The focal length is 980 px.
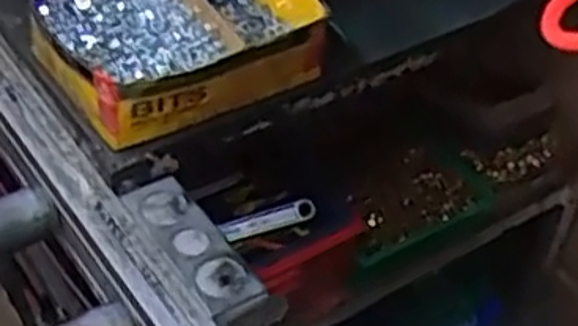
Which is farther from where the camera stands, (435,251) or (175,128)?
(435,251)

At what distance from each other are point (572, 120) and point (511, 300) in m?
0.356

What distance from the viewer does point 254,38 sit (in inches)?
37.62

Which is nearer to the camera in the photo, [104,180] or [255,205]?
[104,180]

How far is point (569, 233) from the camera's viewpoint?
1.590m

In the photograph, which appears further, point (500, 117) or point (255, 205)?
point (500, 117)

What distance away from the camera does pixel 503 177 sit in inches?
54.73

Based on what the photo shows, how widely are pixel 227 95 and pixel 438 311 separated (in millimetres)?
784

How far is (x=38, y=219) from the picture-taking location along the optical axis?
0.841 m

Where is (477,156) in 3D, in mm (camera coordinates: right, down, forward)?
(270, -9, 1411)

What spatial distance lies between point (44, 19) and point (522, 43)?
72.7 cm

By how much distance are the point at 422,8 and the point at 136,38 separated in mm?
315

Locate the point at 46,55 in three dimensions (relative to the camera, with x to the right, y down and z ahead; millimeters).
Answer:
(-229, -101, 917)

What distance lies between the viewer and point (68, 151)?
86.8 cm

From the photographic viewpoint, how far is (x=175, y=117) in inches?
34.06

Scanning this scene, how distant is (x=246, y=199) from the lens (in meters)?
1.229

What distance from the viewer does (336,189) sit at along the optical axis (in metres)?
1.317

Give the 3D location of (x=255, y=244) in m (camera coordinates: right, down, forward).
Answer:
(-0.040, 0.098, 1.178)

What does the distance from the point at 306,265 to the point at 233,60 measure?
1.358ft

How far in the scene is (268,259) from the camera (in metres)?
1.126

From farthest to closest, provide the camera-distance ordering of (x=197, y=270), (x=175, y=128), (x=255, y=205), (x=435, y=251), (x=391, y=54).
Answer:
(x=435, y=251) → (x=255, y=205) → (x=391, y=54) → (x=175, y=128) → (x=197, y=270)

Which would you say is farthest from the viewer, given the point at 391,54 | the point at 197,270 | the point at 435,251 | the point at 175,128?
the point at 435,251

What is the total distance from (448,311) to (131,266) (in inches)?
34.49
